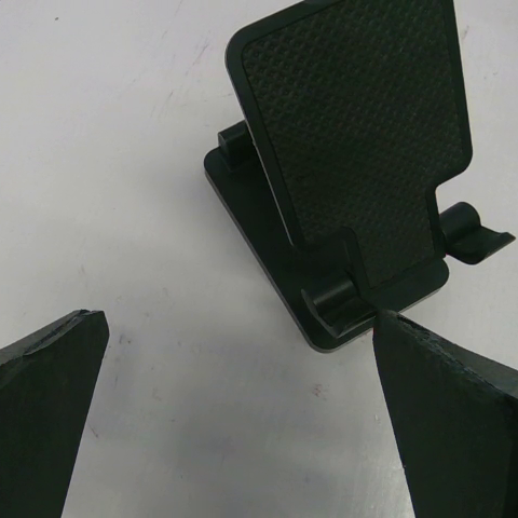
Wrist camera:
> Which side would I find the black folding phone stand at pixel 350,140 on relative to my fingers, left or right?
right
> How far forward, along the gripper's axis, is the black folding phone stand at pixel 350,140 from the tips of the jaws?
4.1 centimetres
